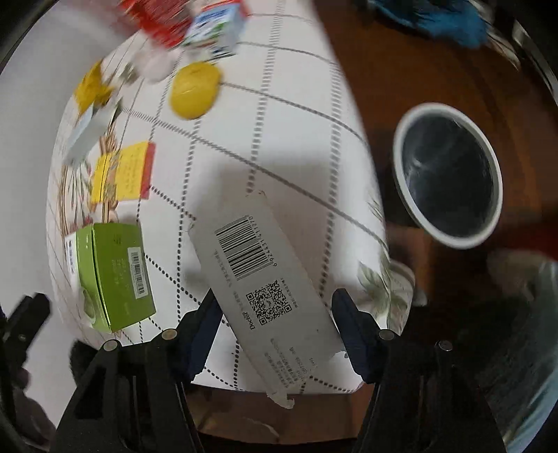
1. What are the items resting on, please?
A white surface with dashed line patterns
2. Relative to the long grey carton @ (258, 264), how far back does the spot @ (450, 177) sit? [centimetres] Reply in plain English.
The distance from the camera to the spot @ (450, 177) minus the distance to the long grey carton @ (258, 264) comes out to 24.3 cm.
3. Between the spot at (374, 376) and the spot at (354, 163), how much farther out is the latter? [centimetres] Reply in plain English.
Behind the spot at (374, 376), at a greater camera distance, sits the spot at (354, 163), by 4.9 cm.
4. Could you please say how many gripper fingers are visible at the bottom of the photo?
Two gripper fingers
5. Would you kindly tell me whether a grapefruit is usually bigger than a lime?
Yes, a grapefruit is usually much bigger than a lime.
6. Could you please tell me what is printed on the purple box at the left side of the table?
The box at the left is green rather than purple, and it has a white barcode label on it.
